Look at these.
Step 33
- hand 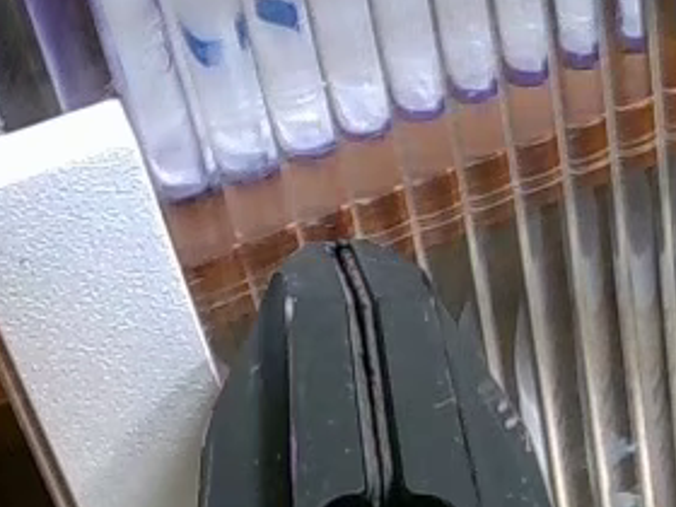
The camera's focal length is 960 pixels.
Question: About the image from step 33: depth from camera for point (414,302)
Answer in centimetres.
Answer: 9.0

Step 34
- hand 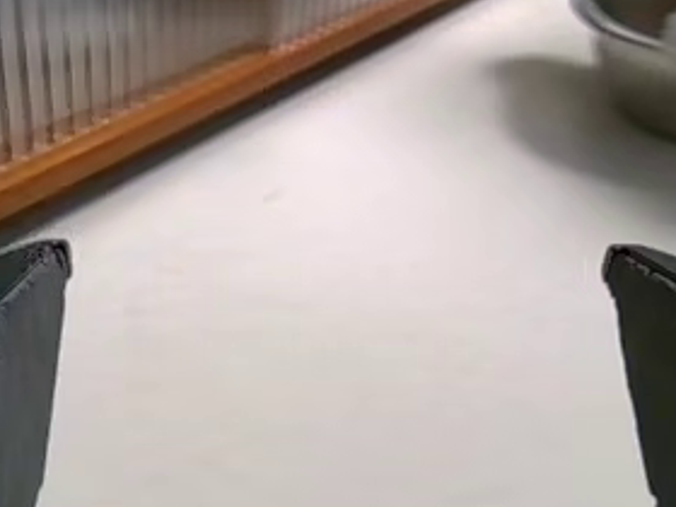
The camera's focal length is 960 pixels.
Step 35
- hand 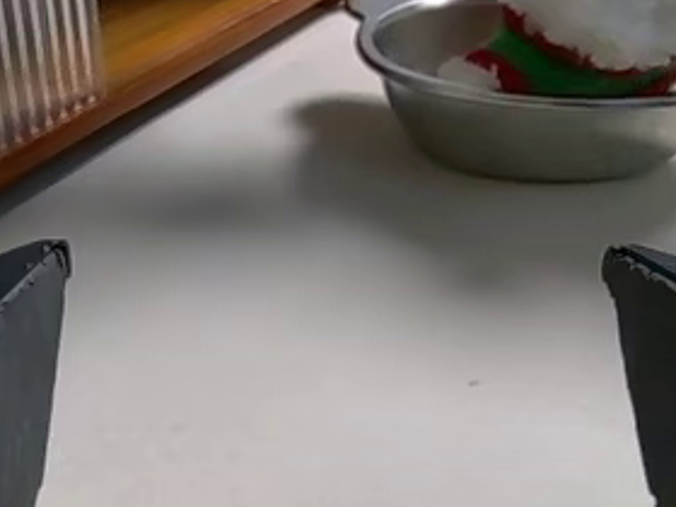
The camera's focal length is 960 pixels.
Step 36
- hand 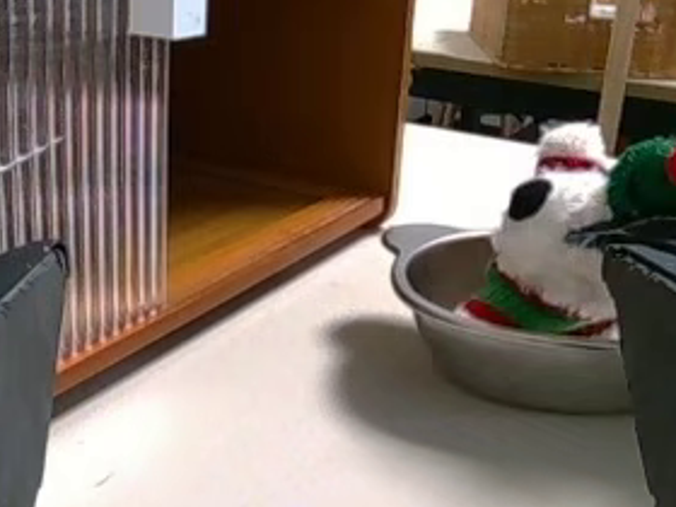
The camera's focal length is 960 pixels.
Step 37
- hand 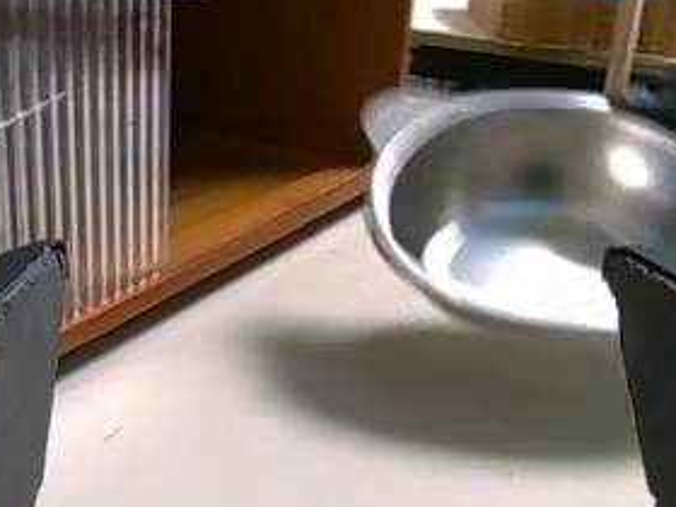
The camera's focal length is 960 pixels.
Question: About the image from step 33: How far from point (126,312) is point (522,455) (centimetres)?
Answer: 4.4

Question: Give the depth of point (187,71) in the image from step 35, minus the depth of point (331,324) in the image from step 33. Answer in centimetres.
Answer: 30.8

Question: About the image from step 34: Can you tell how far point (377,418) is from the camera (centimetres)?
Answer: 20.8

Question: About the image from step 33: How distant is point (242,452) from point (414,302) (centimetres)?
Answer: 2.6

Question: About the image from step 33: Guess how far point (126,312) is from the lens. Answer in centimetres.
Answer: 9.8

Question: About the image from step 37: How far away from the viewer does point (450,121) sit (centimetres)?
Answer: 37.8

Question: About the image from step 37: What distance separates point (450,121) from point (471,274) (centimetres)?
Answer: 6.2

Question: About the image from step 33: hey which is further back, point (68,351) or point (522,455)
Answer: point (68,351)

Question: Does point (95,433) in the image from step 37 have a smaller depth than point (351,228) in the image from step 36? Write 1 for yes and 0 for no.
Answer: 1

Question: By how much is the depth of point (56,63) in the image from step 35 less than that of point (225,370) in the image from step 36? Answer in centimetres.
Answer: 6.4

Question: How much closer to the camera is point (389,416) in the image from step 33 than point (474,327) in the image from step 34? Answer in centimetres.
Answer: 15.8

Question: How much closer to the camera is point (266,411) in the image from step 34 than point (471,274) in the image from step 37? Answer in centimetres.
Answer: 15.6

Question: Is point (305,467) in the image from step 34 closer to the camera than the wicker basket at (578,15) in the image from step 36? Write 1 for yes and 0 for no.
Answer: 1

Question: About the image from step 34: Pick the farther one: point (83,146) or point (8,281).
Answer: point (83,146)

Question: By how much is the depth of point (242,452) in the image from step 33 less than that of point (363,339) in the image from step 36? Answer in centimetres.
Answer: 35.0

